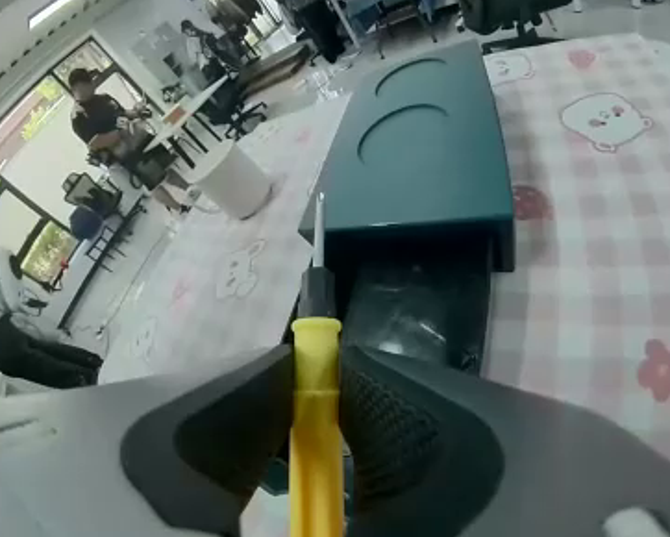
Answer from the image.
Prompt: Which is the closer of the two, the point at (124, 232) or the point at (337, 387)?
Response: point at (337, 387)

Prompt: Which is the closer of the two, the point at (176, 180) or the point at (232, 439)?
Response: point at (232, 439)

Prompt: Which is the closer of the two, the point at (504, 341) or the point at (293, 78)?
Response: point at (504, 341)

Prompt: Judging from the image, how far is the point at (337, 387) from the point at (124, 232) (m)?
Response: 4.776

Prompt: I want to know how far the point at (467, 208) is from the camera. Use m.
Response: 0.147

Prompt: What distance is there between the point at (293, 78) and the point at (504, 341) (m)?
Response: 3.869

